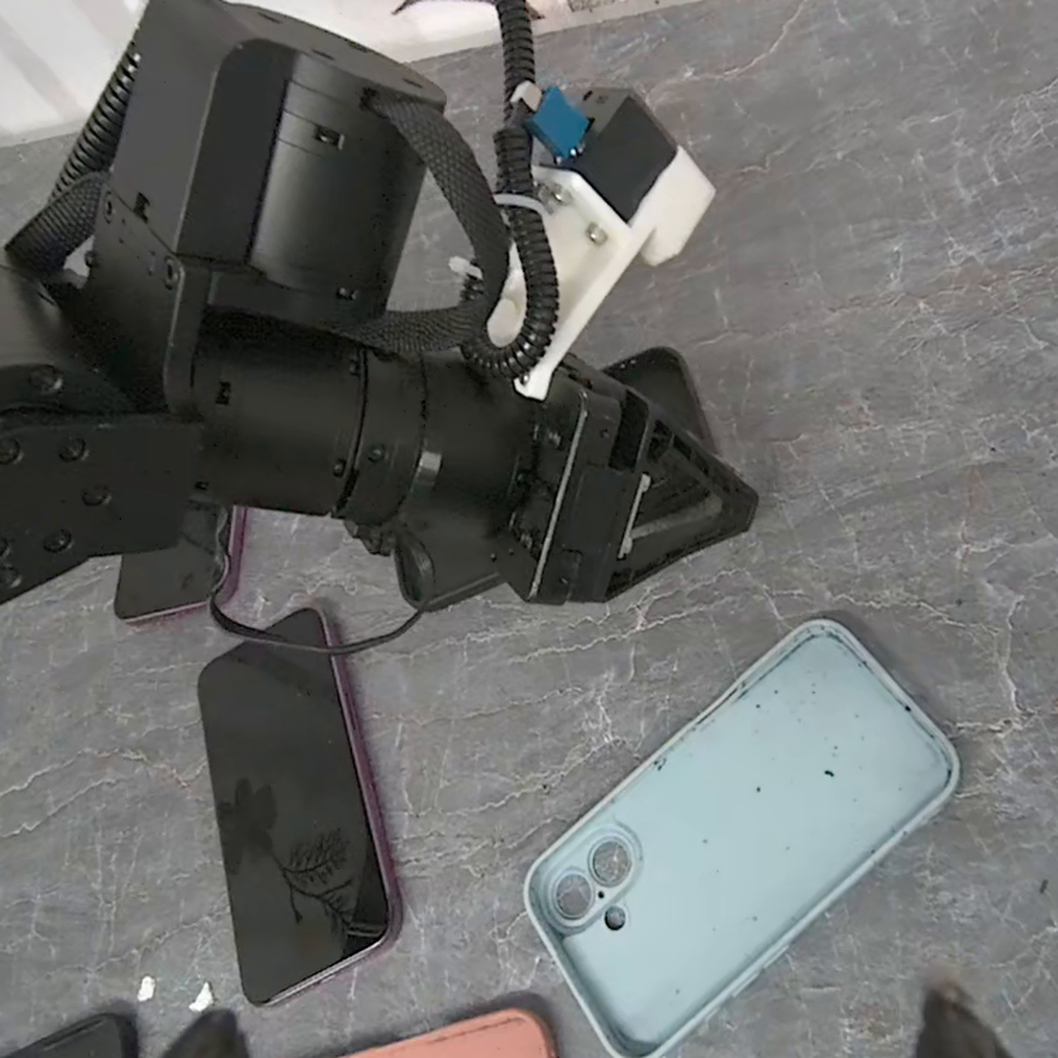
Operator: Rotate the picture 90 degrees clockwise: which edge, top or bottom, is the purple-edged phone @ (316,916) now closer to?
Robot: Top.
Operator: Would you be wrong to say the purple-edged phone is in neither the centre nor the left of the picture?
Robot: Yes.
